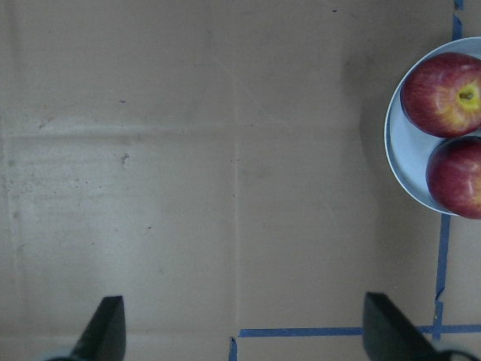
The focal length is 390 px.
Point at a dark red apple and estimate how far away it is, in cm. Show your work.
Position in the image: (440, 94)
Edges: (440, 54), (440, 137)
Size in the image = 137 - 54 = 83 px
Real size ~ 7.5 cm
Depth = focal length * real size / size in the image = 390 * 7.5 / 83 = 35.2 cm
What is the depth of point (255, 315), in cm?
45.0
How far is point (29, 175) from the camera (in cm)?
42.8
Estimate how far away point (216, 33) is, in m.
0.402
